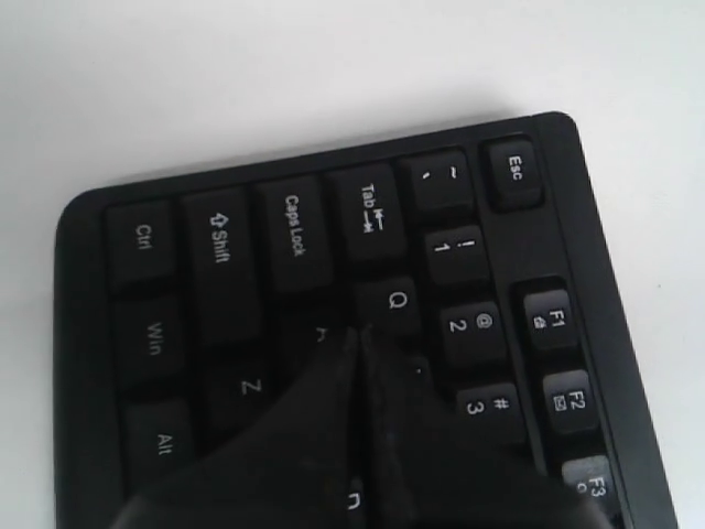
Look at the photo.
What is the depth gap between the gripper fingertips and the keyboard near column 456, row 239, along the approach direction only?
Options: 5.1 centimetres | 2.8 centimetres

2.8 centimetres

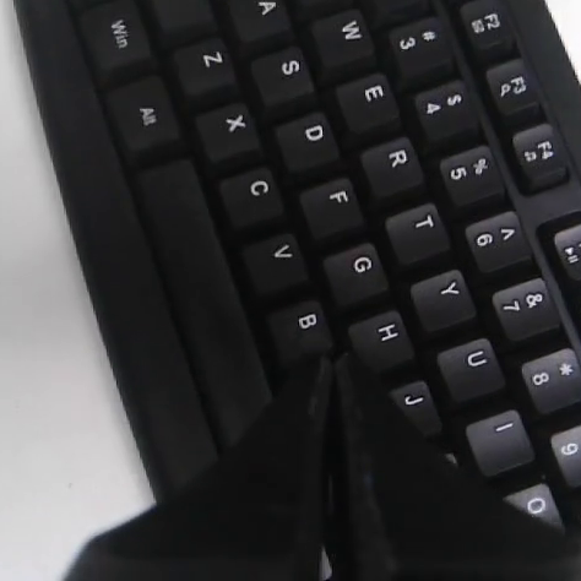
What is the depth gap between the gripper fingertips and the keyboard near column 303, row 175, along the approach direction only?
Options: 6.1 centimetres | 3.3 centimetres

6.1 centimetres

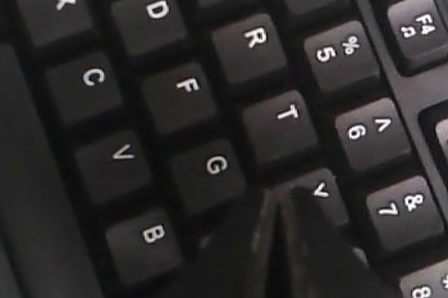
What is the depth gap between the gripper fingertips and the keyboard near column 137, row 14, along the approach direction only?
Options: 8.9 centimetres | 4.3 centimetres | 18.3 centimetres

4.3 centimetres

